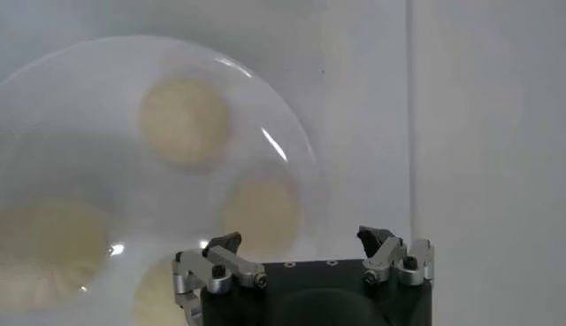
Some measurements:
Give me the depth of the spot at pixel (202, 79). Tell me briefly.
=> About 0.295 m from the camera.
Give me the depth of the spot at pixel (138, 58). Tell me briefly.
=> About 0.267 m from the camera.
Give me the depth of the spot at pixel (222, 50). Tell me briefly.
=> About 0.324 m from the camera.
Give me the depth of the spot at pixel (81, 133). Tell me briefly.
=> About 0.253 m from the camera.
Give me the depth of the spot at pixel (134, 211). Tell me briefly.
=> About 0.270 m from the camera.
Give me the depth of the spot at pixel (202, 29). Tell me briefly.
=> About 0.317 m from the camera.
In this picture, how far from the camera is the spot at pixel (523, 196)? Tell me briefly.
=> Maybe 0.558 m.
